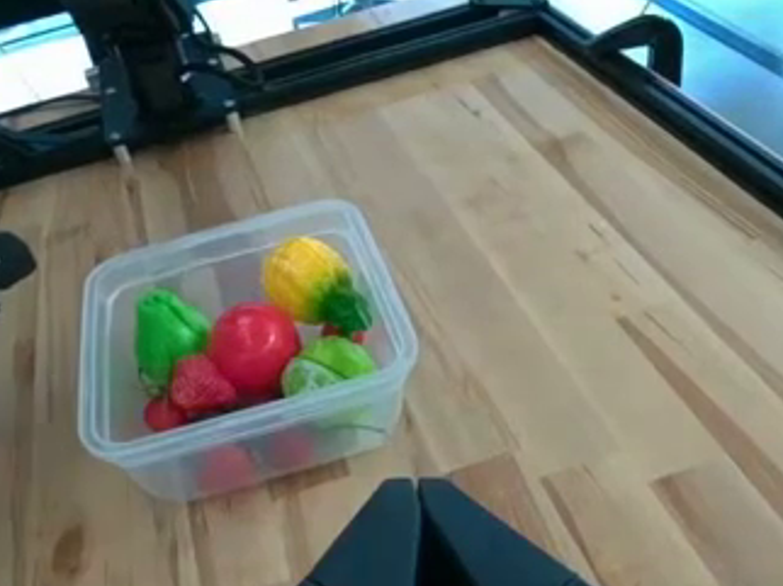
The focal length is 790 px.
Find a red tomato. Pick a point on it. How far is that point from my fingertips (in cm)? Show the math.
Where the fingertips would meet: at (420, 509), depth ≈ 10.9 cm
Red tomato: at (254, 339), depth ≈ 43.2 cm
Forward = object depth − fingertip depth = 43.2 − 10.9 = 32.3 cm
Right of the fingertips ≈ -6.0 cm
Down from the fingertips ≈ -3.8 cm
Total distance = √(forward² + right² + down²) = √(32.3² + (-6.0)² + (-3.8)²) = 33.1 cm
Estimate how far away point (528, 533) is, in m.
0.370
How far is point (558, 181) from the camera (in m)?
0.574
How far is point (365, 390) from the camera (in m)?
0.376
